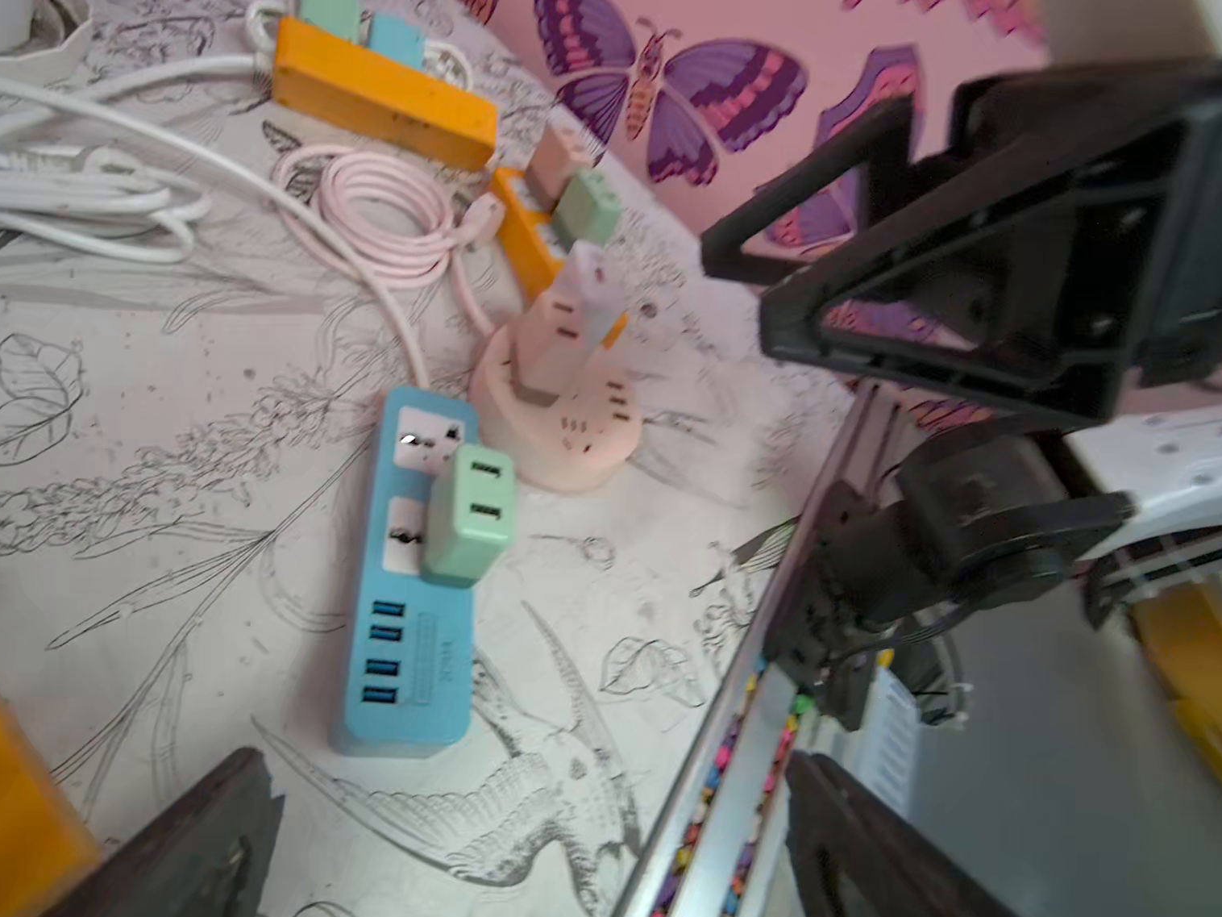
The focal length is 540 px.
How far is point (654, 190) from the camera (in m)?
0.617
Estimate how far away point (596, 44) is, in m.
0.586
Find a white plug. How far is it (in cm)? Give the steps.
Pixel: (567, 320)
Edge pixels: (515, 393), (604, 265)
Size in the image = sqrt((604 - 515)**2 + (393 - 265)**2) = 156 px
True size ~ 8.6 cm
Distance = focal length * true size / size in the image = 540 * 8.6 / 156 = 29.8 cm
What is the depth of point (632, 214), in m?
0.548
